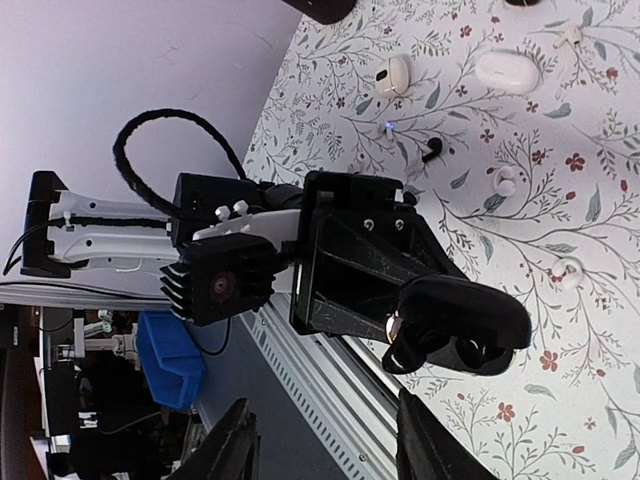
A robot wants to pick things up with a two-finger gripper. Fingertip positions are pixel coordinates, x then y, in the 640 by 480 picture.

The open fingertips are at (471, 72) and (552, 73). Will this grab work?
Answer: Yes

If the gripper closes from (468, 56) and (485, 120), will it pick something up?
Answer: No

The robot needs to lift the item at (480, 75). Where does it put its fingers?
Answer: [[501, 102], [516, 51]]

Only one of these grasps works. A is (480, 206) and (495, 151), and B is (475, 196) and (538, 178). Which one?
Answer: B

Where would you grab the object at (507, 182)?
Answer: [[484, 186], [525, 178]]

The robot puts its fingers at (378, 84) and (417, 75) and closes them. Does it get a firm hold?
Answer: Yes

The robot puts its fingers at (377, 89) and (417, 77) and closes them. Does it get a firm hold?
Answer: Yes

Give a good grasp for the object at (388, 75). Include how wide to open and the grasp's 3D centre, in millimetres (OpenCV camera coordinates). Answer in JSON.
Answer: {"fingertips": [[396, 104], [404, 54]], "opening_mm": 71, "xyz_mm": [97, -194, 378]}

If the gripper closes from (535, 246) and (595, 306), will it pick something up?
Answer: Yes

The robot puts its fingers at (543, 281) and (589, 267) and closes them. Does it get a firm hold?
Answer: No

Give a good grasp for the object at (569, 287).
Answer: [[546, 241], [588, 305]]

